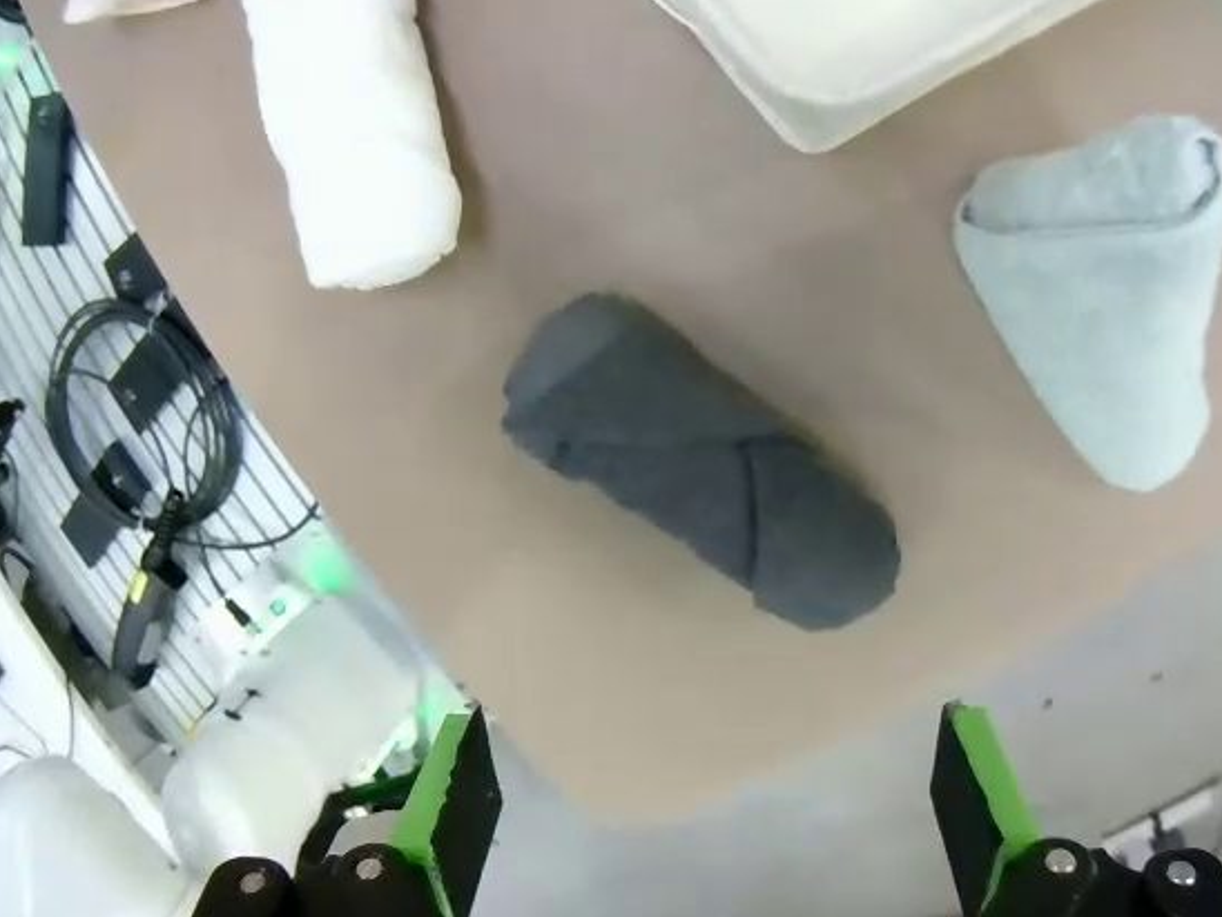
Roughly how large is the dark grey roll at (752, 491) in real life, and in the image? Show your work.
Physical span ≈ 20.4 cm
Endpoints: (529, 342), (892, 584)
Apparent span = √((892 − 529)² + (584 − 342)²) = 436 px
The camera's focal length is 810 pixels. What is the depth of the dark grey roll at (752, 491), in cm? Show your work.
Depth = focal length × physical span ÷ apparent span = 810 × 20.4 ÷ 436 = 37.9 cm
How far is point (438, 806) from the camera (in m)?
0.109
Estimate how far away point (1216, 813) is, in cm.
156.2
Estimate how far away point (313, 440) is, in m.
0.454
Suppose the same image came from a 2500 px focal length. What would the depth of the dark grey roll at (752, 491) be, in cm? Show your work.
Depth = focal length × physical span ÷ apparent span = 2500 × 20.4 ÷ 436 = 117.0 cm
